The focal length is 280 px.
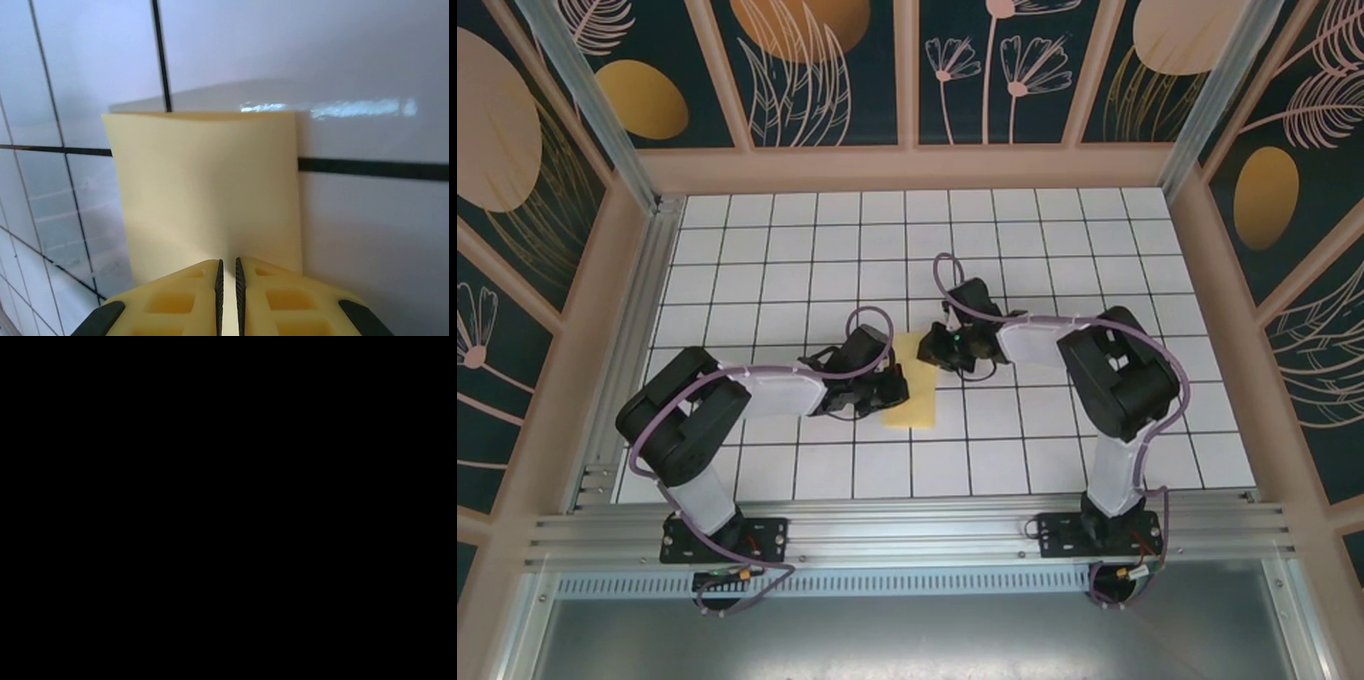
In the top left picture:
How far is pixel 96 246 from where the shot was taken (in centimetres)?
16.9

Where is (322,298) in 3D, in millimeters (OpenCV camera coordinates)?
(23, 29, 63)

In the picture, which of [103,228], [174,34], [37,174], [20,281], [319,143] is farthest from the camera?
[20,281]

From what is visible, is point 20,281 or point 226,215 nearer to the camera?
point 226,215

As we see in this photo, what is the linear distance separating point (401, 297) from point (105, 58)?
5.21 inches

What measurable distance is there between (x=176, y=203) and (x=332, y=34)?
74 millimetres

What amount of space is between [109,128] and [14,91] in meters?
0.126

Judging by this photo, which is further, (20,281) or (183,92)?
(20,281)

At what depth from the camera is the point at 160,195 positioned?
109 mm

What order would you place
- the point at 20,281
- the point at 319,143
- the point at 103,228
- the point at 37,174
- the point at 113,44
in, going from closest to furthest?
the point at 319,143
the point at 113,44
the point at 103,228
the point at 37,174
the point at 20,281

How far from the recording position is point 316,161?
0.071 metres

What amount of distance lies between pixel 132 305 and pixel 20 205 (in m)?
0.260

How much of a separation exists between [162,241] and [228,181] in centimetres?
5.2

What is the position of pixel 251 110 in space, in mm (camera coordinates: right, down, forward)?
(8, -17, 79)

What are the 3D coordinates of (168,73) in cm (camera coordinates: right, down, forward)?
(-1.9, -3.4, 9.6)

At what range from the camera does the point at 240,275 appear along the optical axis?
2.96 inches

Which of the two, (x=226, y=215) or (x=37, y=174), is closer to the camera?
(x=226, y=215)

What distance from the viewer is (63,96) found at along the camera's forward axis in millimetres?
150

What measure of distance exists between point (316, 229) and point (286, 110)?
34 millimetres

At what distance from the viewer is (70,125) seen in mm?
154

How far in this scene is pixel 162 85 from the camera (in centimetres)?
10.0

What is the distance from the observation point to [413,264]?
63mm

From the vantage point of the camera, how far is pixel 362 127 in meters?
0.063
